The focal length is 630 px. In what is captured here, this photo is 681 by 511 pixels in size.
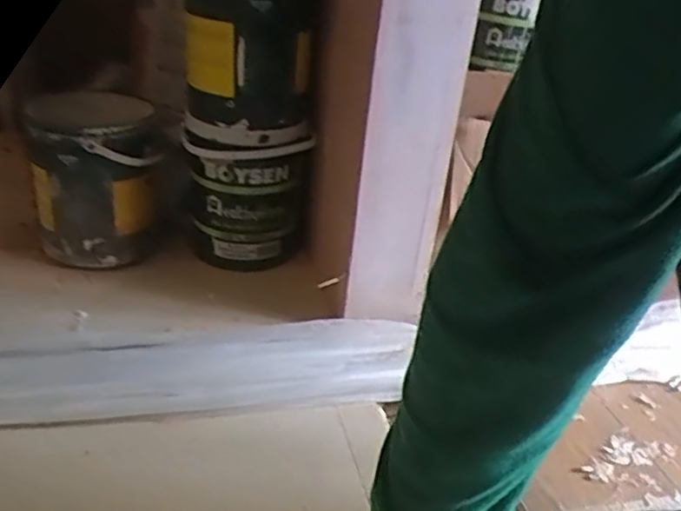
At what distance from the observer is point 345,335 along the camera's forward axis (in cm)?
73.3

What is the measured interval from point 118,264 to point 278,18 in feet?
1.313

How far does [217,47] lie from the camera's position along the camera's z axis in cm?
77.2

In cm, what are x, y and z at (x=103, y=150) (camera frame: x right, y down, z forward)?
(-29.8, -13.2, 78.7)

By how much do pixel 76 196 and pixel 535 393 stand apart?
0.676 meters

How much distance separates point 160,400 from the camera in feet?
2.076

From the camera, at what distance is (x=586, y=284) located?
0.264 m

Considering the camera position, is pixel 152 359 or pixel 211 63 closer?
pixel 152 359

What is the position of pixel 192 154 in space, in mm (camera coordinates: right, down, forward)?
(-200, -137, 845)

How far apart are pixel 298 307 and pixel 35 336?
0.380 m

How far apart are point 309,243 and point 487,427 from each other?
665 millimetres

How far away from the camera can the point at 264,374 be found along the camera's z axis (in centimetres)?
67.3

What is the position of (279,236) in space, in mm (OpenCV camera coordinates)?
(-90, -28, 923)

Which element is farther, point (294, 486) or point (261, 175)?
point (261, 175)

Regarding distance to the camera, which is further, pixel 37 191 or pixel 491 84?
pixel 491 84

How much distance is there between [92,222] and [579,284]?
712 millimetres

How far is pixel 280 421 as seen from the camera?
2.174ft

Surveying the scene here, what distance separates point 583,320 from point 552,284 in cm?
2.2

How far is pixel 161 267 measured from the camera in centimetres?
88.8

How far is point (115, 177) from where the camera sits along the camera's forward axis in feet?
2.660

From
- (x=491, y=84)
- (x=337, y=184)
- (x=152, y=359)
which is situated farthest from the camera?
(x=491, y=84)

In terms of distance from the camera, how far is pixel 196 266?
0.905 metres

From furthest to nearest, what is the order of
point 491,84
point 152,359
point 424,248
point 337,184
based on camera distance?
point 491,84
point 337,184
point 424,248
point 152,359
